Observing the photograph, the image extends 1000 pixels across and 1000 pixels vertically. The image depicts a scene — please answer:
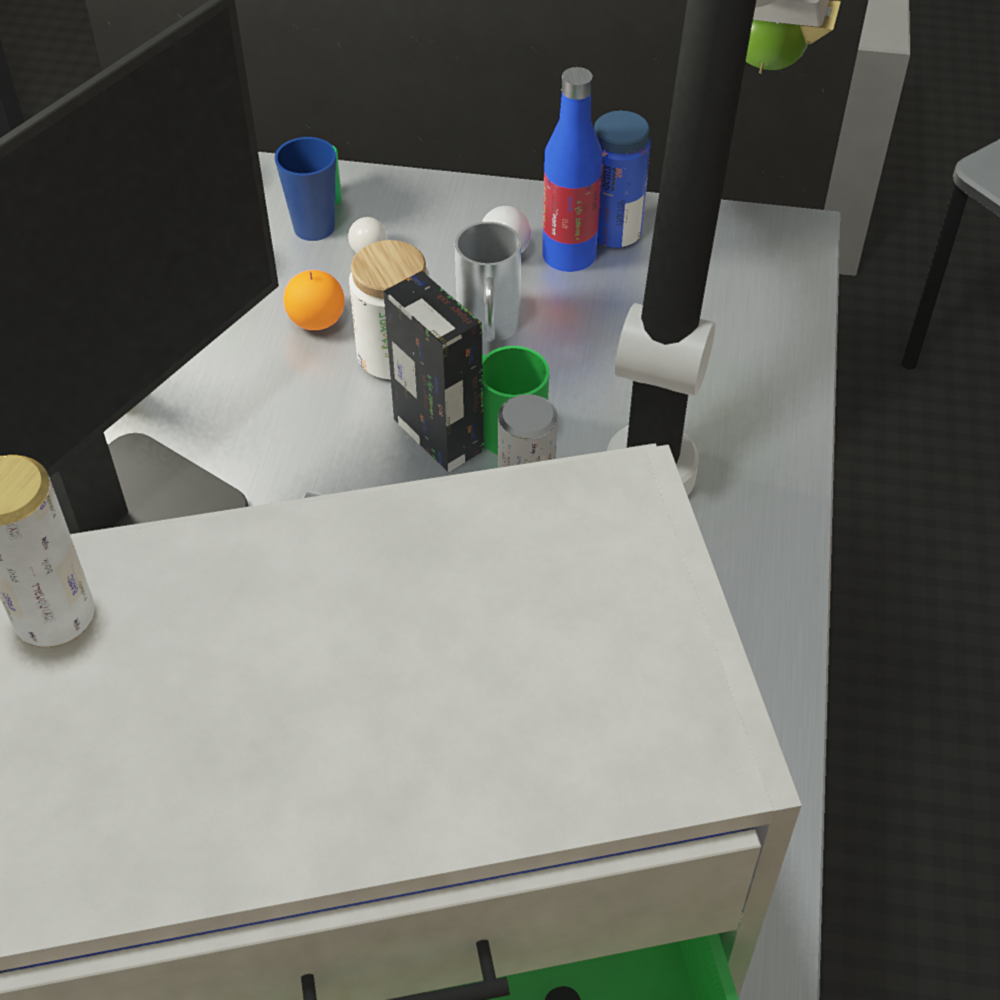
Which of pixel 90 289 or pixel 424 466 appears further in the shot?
pixel 424 466

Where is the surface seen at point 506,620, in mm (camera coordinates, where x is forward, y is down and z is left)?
(967, 79, -4)

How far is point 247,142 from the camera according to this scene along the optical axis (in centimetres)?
127.8

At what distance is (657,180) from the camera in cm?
203.5

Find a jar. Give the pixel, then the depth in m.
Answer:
[622,177], 1.574 m

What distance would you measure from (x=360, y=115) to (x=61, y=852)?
138.2 cm

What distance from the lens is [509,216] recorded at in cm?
160.5

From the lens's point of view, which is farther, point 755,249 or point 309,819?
point 755,249

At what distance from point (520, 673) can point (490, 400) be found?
50.9 centimetres

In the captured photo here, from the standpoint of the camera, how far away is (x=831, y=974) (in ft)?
6.789

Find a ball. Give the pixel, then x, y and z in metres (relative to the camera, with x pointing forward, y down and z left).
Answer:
(366, 233), at (1.614, -0.290, 0.145)

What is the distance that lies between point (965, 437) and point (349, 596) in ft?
6.505

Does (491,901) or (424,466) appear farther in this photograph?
(424,466)

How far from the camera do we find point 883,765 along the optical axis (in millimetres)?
2279

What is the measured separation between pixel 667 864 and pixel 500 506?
277 mm

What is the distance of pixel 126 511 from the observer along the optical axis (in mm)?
1398

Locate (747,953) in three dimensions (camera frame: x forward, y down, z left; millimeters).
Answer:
(1049, 321, -175)

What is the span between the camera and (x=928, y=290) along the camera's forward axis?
2669 millimetres

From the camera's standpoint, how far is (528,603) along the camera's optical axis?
976mm
